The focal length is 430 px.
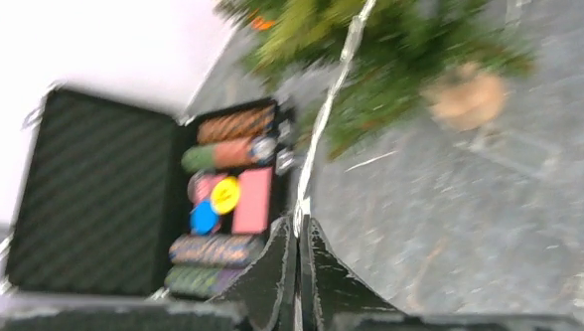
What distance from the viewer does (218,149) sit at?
649 millimetres

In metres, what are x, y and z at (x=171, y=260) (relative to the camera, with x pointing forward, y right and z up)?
(0.659, -0.183, -0.145)

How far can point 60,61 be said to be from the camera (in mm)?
642

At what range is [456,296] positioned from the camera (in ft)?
1.426

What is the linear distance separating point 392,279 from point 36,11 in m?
0.584

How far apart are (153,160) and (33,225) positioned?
192 millimetres

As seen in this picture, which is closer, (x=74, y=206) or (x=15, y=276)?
(x=15, y=276)

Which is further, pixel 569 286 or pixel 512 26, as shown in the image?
pixel 512 26

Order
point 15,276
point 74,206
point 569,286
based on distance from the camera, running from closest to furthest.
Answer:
point 569,286
point 15,276
point 74,206

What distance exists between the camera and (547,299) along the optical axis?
0.385m

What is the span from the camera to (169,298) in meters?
0.646

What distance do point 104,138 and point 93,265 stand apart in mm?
191

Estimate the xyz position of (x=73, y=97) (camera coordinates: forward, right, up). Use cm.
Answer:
(65.4, -32.8, 10.1)

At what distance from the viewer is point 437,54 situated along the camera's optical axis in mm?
286

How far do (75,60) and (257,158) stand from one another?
31.6 centimetres

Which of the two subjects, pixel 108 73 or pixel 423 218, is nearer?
pixel 423 218

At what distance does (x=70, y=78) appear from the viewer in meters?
0.661

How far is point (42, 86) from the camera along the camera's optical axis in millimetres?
644

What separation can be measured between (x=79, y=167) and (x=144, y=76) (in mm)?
187

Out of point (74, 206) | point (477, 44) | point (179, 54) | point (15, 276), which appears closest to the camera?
point (477, 44)

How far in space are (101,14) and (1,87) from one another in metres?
0.173

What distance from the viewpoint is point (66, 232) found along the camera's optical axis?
2.033 ft

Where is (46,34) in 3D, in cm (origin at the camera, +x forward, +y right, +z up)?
(61.4, -34.5, 18.4)
